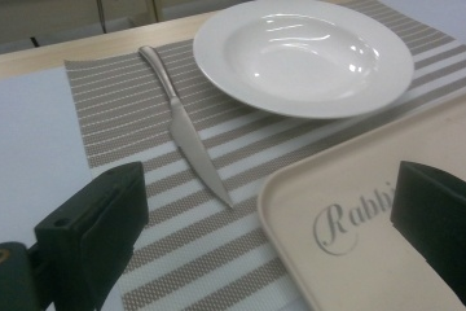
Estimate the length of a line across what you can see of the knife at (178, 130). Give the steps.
Actual size ≈ 2.0 cm
Edge pixels: (171, 134), (192, 123)
Size in the image = √((192 − 171)² + (134 − 123)²) = 24 px
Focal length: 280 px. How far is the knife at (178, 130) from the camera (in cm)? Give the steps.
Distance = focal length × actual size / size in the image = 280 × 2.0 / 24 = 23.3 cm
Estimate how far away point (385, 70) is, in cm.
26.2
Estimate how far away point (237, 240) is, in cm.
18.3
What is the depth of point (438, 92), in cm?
28.7
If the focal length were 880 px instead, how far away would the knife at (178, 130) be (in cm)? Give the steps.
Distance = focal length × actual size / size in the image = 880 × 2.0 / 24 = 73.3 cm
